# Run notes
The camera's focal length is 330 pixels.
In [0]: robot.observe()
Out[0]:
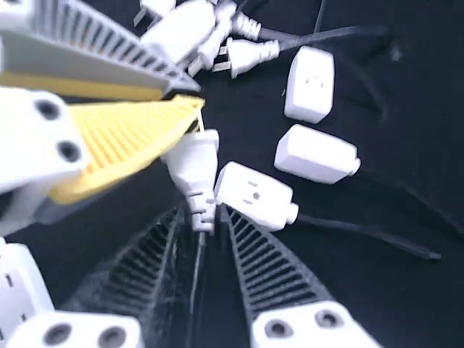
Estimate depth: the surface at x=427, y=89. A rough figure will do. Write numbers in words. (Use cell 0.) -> Twenty-eight centimetres.
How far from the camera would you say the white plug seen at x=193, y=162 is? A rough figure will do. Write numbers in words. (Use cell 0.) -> Thirteen centimetres.
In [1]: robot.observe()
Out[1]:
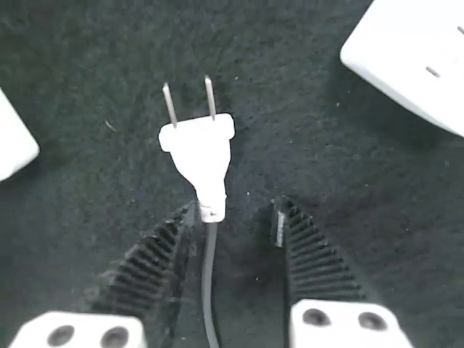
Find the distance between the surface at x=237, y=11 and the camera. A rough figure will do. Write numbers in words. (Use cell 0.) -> Twenty-five centimetres.
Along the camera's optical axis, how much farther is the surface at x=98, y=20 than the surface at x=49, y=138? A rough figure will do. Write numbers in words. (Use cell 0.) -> Three centimetres.
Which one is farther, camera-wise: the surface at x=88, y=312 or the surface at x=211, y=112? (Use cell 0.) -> The surface at x=211, y=112.
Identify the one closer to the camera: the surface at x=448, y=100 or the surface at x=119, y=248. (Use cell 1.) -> The surface at x=448, y=100.
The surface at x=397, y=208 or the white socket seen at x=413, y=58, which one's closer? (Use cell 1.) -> The white socket seen at x=413, y=58.
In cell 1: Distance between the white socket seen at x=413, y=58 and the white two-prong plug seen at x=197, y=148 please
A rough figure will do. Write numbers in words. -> Seven centimetres.
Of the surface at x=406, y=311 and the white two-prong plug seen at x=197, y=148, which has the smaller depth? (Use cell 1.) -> The white two-prong plug seen at x=197, y=148.
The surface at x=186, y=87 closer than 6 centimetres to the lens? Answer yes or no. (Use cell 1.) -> No.
